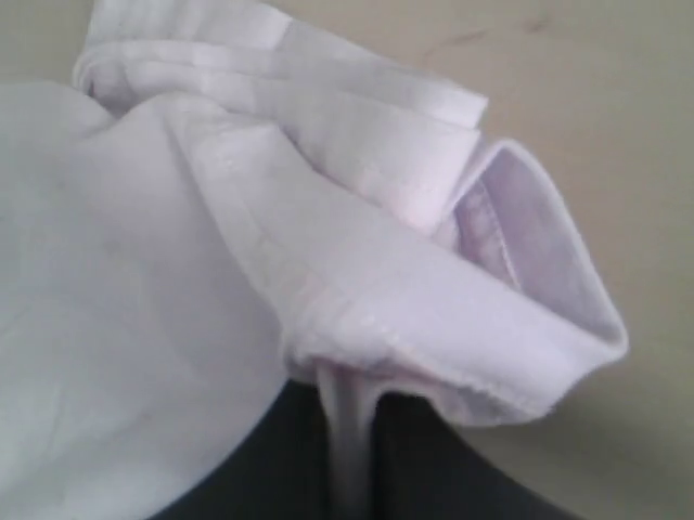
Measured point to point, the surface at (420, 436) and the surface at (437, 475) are 1.1cm apart.
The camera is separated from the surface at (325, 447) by 7.8cm.
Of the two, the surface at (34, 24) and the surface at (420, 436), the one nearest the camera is the surface at (420, 436).
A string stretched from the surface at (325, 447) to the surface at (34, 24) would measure 31.7cm.
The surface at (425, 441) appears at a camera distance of 7.8cm.
